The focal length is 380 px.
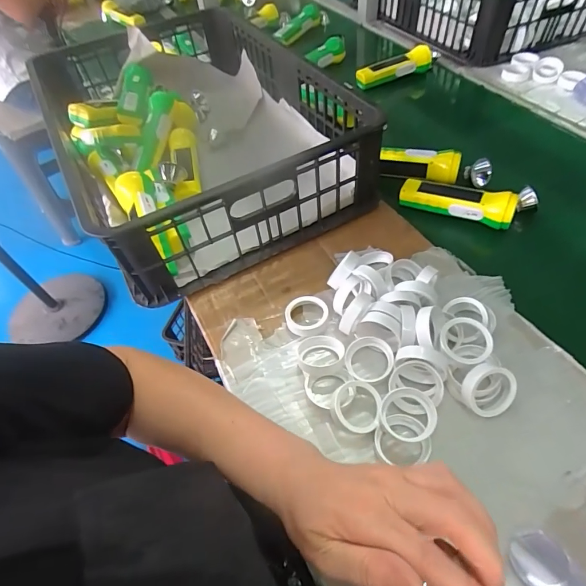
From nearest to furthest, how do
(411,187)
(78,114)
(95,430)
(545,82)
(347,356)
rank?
(95,430) → (347,356) → (411,187) → (78,114) → (545,82)

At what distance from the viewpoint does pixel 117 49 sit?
0.791 metres

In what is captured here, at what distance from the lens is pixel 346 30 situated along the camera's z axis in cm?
110.1

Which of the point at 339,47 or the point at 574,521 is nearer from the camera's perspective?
the point at 574,521

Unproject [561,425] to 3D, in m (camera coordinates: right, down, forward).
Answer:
(0.268, 0.133, 0.358)

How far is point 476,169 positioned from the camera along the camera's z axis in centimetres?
61.3

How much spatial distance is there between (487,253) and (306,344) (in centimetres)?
36.0

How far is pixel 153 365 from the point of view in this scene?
34.9 centimetres

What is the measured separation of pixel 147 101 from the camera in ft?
2.275

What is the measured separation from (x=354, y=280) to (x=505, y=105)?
2.572 feet

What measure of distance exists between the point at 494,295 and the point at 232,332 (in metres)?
0.332

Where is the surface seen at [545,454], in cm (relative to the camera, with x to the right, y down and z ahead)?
(24.4, 15.6, 34.4)

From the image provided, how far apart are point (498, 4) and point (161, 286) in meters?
0.867

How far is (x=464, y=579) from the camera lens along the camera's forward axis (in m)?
0.183

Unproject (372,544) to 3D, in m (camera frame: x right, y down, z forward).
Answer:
(0.045, 0.140, 0.199)

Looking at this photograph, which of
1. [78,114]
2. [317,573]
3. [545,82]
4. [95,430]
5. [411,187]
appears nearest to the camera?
[95,430]

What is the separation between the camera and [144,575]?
178mm

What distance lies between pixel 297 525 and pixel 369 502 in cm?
5.1

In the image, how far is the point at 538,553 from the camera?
0.292m

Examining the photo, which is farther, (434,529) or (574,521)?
(574,521)

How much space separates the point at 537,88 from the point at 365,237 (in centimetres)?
58.0

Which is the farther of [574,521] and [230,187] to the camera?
[230,187]

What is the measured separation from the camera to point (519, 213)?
1.860 ft
